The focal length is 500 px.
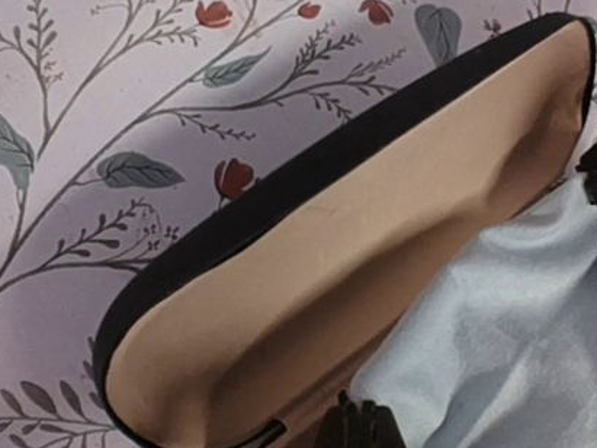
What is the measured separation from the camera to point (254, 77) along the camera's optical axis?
0.14 m

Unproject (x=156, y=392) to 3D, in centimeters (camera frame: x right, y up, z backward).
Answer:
(-2.8, -3.3, -9.1)

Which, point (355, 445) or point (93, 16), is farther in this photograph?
point (93, 16)

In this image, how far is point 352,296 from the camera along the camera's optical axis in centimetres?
11.8

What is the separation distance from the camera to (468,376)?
0.11 meters

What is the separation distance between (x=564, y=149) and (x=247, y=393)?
0.12 m

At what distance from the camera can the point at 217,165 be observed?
0.439ft

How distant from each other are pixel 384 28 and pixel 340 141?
0.08 meters

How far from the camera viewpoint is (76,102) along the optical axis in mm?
127

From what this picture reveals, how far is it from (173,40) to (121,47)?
0.02 m

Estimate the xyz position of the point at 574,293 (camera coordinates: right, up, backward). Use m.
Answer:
(0.075, -0.020, -0.120)

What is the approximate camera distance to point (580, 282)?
122mm

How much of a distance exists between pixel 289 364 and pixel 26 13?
12.6 centimetres

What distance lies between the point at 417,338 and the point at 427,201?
0.04 meters

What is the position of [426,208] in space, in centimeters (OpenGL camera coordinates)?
(3.3, 0.4, -12.4)

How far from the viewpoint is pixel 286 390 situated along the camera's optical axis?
4.46 inches

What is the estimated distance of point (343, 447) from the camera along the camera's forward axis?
0.08m

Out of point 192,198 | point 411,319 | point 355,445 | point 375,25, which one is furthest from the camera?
point 375,25

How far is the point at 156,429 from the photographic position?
0.305 feet

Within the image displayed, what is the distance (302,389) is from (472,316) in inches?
1.76

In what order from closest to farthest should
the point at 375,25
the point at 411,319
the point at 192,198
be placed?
the point at 411,319, the point at 192,198, the point at 375,25

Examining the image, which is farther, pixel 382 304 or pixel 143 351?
pixel 382 304
